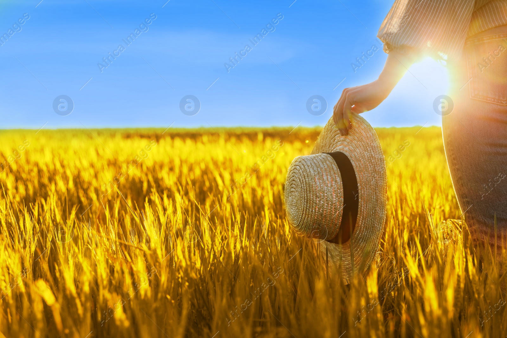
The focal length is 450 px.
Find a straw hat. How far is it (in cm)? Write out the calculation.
Location: (339, 196)
Endpoints: (344, 280), (353, 114)
Span in the image = sqrt((353 - 344)**2 + (280 - 114)**2) = 166 px
Real span ~ 33.6 cm
Distance = focal length * real span / span in the image = 450 * 33.6 / 166 = 91.1 cm
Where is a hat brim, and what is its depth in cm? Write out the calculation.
Location: (367, 195)
Endpoints: (349, 282), (357, 114)
Span in the image = sqrt((357 - 349)**2 + (282 - 114)**2) = 168 px
Real span ~ 33.6 cm
Distance = focal length * real span / span in the image = 450 * 33.6 / 168 = 90.0 cm
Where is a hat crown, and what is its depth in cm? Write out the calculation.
Location: (314, 196)
Endpoints: (312, 154), (317, 238)
Span in the image = sqrt((317 - 312)**2 + (238 - 154)**2) = 84 px
Real span ~ 16.9 cm
Distance = focal length * real span / span in the image = 450 * 16.9 / 84 = 90.5 cm
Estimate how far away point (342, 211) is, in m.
0.910
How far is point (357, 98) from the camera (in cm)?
85.9
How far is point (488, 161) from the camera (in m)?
0.849
